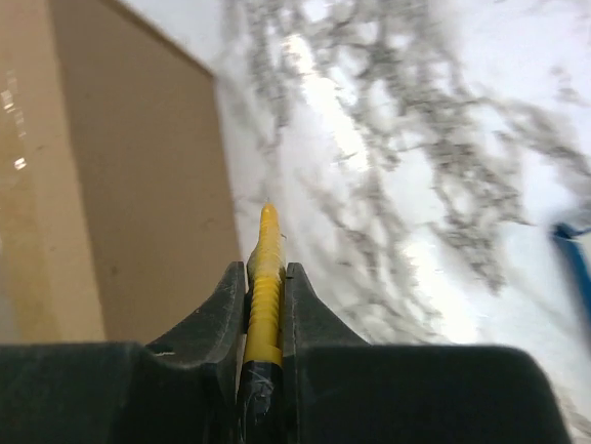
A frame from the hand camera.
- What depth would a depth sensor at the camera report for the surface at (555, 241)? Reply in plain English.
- The distance from the camera to the surface at (555, 241) comes out to 29.1cm.
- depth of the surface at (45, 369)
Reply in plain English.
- The distance from the camera to the surface at (45, 369) is 3.8cm.
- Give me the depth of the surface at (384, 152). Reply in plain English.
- The estimated depth of the surface at (384, 152) from the camera is 30.7cm.
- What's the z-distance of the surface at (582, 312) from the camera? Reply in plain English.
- From where the picture was taken, the surface at (582, 312) is about 29.7cm away.
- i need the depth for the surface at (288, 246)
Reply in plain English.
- The distance between the lens and the surface at (288, 246) is 32.5cm.
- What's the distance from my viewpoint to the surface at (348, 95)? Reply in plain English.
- Measured from the camera, the surface at (348, 95) is 30.7cm away.
